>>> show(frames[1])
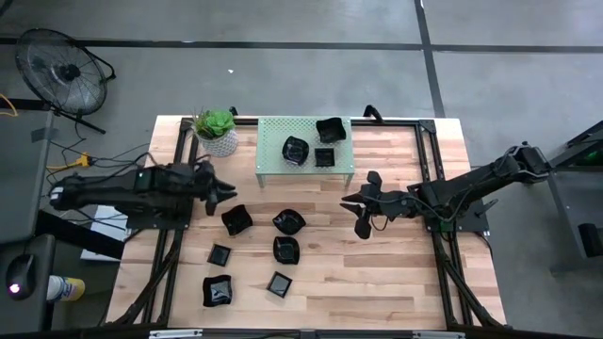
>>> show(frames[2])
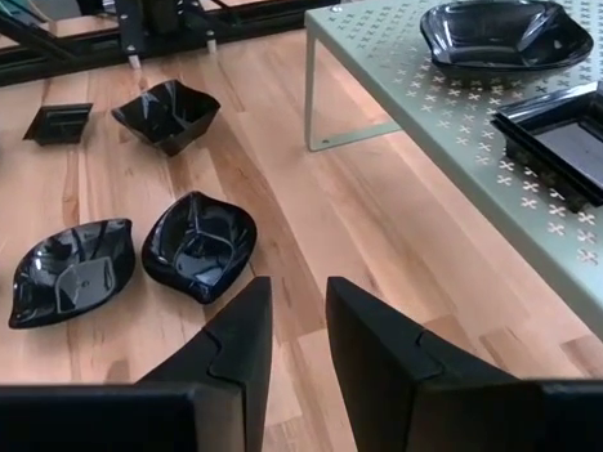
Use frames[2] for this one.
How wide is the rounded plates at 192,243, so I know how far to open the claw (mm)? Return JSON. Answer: {"answer_mm": 82}
